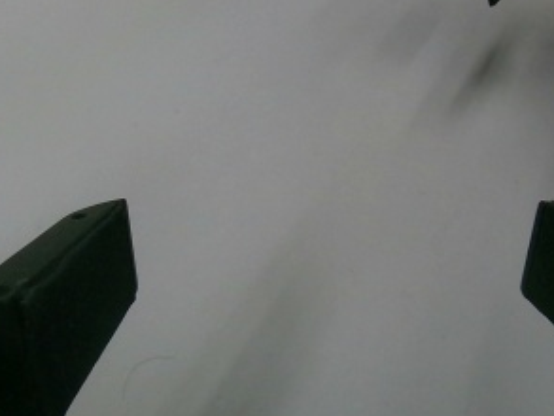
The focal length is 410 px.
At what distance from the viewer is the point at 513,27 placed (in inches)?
12.88

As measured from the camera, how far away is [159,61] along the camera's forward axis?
266mm

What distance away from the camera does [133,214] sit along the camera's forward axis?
7.90 inches

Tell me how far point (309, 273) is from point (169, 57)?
173 mm

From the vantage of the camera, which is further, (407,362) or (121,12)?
(121,12)

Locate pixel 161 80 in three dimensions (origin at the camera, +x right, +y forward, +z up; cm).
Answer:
(-7.2, 25.6, 7.9)

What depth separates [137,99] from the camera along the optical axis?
9.66 inches

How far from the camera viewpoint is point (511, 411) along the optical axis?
165 mm

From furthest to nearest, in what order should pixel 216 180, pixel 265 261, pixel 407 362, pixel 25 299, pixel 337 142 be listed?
1. pixel 337 142
2. pixel 216 180
3. pixel 265 261
4. pixel 407 362
5. pixel 25 299

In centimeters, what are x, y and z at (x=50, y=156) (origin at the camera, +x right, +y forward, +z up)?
(-11.8, 21.6, 2.7)

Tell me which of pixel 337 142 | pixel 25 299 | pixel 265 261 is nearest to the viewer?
pixel 25 299

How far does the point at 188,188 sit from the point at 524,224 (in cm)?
18.1

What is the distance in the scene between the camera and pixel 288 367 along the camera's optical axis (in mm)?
167

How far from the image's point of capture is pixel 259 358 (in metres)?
0.17

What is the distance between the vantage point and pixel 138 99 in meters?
0.24

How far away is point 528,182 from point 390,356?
0.14 metres

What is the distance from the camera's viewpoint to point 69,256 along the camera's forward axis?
7.1cm

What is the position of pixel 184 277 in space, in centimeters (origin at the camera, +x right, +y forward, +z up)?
(-4.1, 18.5, -3.1)

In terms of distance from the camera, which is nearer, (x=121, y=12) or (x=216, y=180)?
(x=216, y=180)

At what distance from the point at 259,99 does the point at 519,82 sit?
18.7cm

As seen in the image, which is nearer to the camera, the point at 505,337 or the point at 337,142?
the point at 505,337

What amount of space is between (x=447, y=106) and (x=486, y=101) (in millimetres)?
31

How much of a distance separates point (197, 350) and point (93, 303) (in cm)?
9.9
